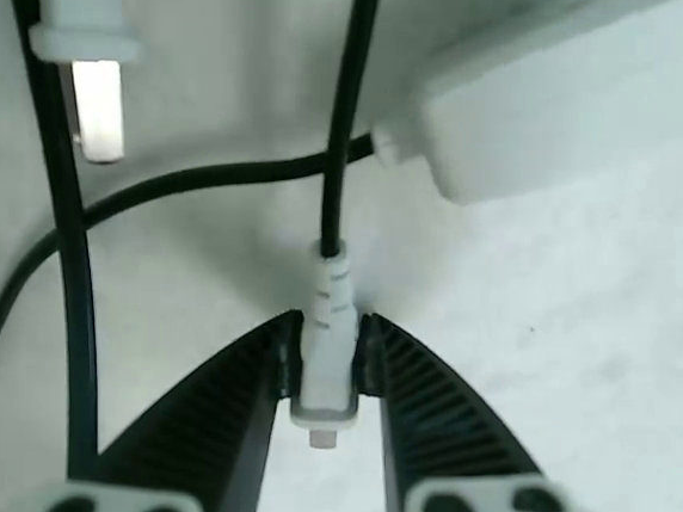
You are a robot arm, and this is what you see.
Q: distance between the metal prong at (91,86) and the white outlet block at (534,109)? 67mm
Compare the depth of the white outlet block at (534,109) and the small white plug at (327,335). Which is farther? the small white plug
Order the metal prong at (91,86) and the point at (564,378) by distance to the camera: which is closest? the metal prong at (91,86)
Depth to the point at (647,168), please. 105mm
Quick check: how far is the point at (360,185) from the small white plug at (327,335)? 31mm
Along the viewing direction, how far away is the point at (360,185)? 109mm
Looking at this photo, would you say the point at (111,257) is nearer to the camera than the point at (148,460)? nope
